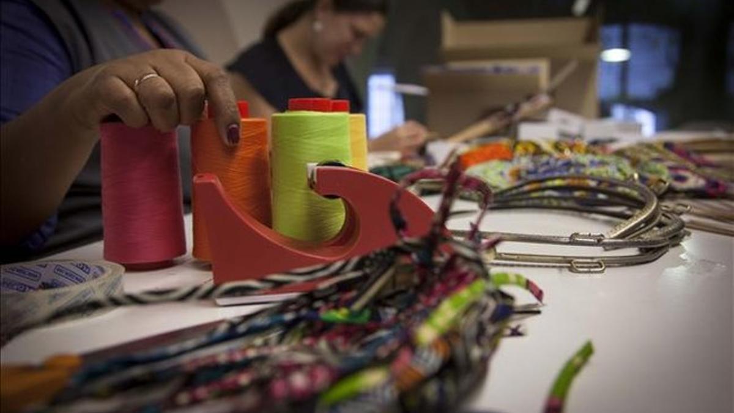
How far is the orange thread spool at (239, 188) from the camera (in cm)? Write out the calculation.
Edge pixels: (208, 118), (209, 262)
True size ≈ 12.6 cm
Size in the image = √((209 − 208)² + (262 − 118)²) = 144 px
Focal length ≈ 550 px
Depth = focal length × true size / size in the image = 550 × 12.6 / 144 = 48.1 cm
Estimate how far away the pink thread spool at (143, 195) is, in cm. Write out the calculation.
Edge pixels: (139, 128), (145, 268)
True size ≈ 11.9 cm
Size in the image = √((145 − 139)² + (268 − 128)²) = 140 px
Depth = focal length × true size / size in the image = 550 × 11.9 / 140 = 46.8 cm
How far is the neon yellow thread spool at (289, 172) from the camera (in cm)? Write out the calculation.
Edge pixels: (311, 98), (311, 242)
True size ≈ 12.1 cm
Size in the image = 242 − 98 = 144 px
Depth = focal length × true size / size in the image = 550 × 12.1 / 144 = 46.2 cm
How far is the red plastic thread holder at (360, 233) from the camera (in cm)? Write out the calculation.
Edge pixels: (207, 241), (431, 209)
True size ≈ 17.2 cm
Size in the image = √((431 − 207)² + (241 − 209)²) = 226 px
Depth = focal length × true size / size in the image = 550 × 17.2 / 226 = 41.9 cm
